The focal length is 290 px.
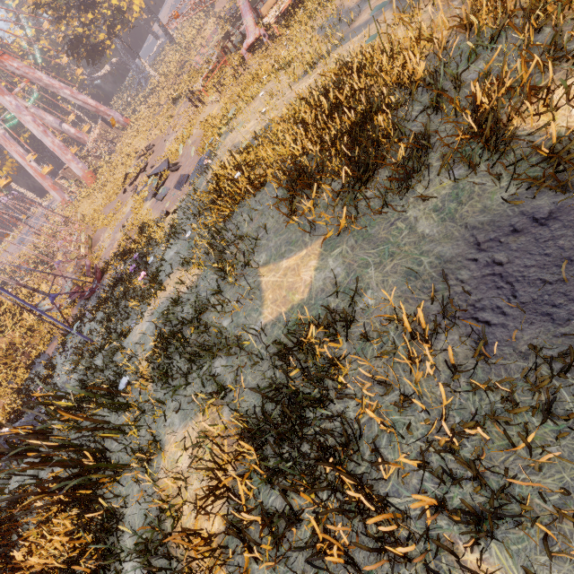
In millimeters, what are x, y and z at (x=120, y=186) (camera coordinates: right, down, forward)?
(-15298, -9195, 26391)

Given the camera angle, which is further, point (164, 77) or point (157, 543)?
point (164, 77)

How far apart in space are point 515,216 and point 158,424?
6049mm

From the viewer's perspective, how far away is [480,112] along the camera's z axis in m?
3.76

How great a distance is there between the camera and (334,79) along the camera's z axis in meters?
6.95

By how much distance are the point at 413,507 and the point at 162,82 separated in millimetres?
55718

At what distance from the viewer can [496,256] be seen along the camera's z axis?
3.01m

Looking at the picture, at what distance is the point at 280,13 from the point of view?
48.8ft

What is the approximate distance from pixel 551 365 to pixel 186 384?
188 inches

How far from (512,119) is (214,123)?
1420 cm

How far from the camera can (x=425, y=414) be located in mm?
2705

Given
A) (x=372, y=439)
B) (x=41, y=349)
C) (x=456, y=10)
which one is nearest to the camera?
(x=372, y=439)

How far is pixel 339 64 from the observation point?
7090 mm

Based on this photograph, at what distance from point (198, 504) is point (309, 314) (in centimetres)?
279

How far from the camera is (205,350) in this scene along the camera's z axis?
201 inches

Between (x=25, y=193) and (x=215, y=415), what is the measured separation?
92.6m

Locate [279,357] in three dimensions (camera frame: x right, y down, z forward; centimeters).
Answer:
(-10, 93, 378)

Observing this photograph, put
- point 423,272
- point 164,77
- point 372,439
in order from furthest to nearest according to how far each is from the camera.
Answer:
point 164,77 > point 423,272 > point 372,439

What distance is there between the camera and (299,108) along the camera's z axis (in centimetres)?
723

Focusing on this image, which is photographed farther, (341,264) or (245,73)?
(245,73)

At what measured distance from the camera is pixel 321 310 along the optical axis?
13.2 ft

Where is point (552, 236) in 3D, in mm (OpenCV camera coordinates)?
(2590, -493, 2795)

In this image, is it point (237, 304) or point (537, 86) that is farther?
point (237, 304)
